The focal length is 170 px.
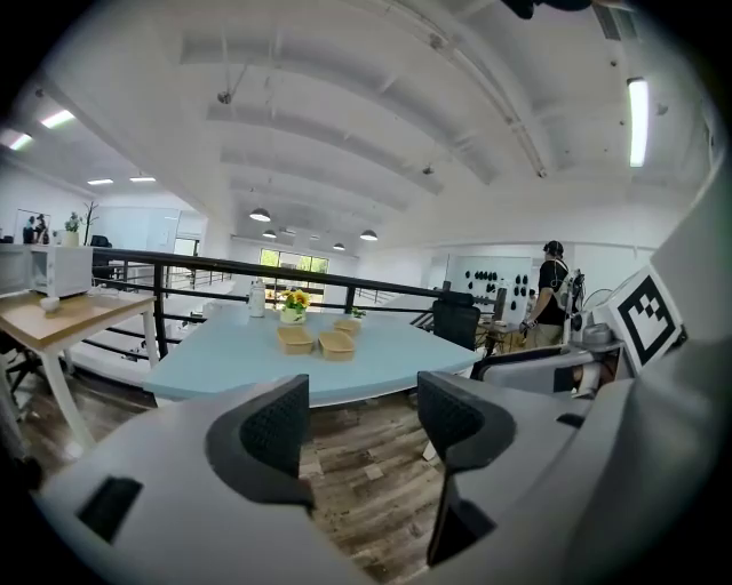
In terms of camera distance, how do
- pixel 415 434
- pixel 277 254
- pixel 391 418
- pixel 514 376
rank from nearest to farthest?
pixel 514 376 → pixel 415 434 → pixel 391 418 → pixel 277 254

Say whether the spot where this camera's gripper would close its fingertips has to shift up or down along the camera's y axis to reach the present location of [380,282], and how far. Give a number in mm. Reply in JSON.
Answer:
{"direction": "up", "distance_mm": 109}

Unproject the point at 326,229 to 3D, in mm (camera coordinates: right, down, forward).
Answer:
(-1515, -2333, 6352)

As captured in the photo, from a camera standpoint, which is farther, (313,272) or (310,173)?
(310,173)

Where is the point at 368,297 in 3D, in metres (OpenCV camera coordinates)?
(0.112, 0.315, 6.625)

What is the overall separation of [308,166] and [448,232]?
3.874 m

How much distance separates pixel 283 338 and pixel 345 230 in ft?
20.998

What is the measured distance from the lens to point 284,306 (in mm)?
764

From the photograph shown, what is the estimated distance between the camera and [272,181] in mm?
3904

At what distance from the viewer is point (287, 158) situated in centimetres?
322.3

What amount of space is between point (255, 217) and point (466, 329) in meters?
4.723

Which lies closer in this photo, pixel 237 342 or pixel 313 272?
pixel 237 342

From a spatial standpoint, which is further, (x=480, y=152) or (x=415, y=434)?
(x=480, y=152)

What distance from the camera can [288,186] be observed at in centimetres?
420.6

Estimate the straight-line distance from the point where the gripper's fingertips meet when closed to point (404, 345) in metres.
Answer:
0.707

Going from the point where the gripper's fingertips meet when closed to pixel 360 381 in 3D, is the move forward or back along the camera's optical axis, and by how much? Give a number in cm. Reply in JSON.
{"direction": "forward", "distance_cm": 32.5}

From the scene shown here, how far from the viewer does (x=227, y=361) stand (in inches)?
14.78

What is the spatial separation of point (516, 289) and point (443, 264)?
2520 millimetres

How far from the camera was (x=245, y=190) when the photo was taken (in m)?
4.087

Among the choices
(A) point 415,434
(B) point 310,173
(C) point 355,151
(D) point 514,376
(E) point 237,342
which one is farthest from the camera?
(B) point 310,173

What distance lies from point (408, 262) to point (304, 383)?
587.8 cm

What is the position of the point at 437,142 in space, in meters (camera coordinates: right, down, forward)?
(1.259, -2.602, 2.361)

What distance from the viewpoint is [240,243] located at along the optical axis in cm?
556.7

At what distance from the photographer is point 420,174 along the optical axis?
3629mm

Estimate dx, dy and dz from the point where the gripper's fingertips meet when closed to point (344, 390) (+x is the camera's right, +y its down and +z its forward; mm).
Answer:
(-61, 199, 283)

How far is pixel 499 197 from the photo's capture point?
2914mm

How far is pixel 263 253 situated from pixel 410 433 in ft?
22.840
